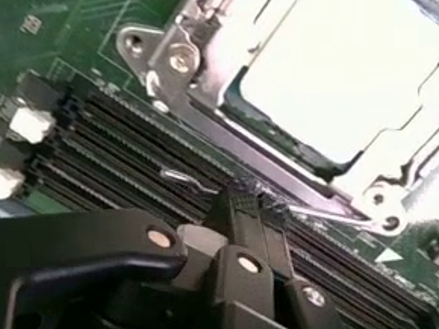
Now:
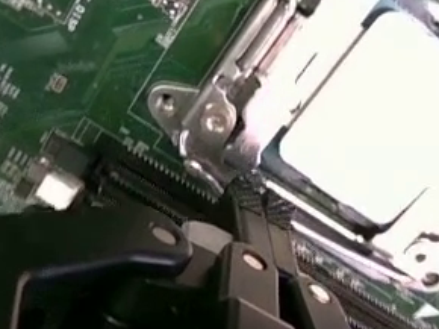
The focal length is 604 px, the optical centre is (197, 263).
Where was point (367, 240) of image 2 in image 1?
[327, 182]
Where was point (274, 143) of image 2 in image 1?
[236, 82]
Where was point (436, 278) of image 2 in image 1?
[396, 222]
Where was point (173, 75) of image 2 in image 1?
[140, 17]
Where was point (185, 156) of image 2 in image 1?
[153, 97]
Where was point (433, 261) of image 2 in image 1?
[392, 205]
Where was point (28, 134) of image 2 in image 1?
[5, 74]
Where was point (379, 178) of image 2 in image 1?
[335, 118]
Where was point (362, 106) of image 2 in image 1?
[317, 47]
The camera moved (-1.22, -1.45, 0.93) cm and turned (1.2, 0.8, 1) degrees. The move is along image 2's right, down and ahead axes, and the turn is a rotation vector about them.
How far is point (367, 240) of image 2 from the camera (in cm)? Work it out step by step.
Same point in image 1: (327, 182)
Lens distortion: small
Without the rotation = (327, 182) rotated by (-1.2, -0.8, -1) degrees = (317, 193)
Parallax in x = 317 - 367 = -50 px
Pixels from centre = 317 - 197 = 120 px
Depth = (focal length × move right - pixels from centre × move ahead) / parallax = (604 × (-1.22) - 120 × 0.93) / (-50) = (-736.88 - 111.6) / (-50) = -848.48 / (-50) = 17.0 cm
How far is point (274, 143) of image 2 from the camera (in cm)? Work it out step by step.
Same point in image 1: (236, 82)
Lens distortion: small
Without the rotation = (236, 82) rotated by (-1.2, -0.8, -1) degrees = (224, 95)
Parallax in x = 224 - 274 = -50 px
Pixels from centre = 224 - 197 = 27 px
Depth = (focal length × move right - pixels from centre × move ahead) / parallax = (604 × (-1.22) - 27 × 0.93) / (-50) = (-736.88 - 25.11) / (-50) = -761.99 / (-50) = 15.2 cm
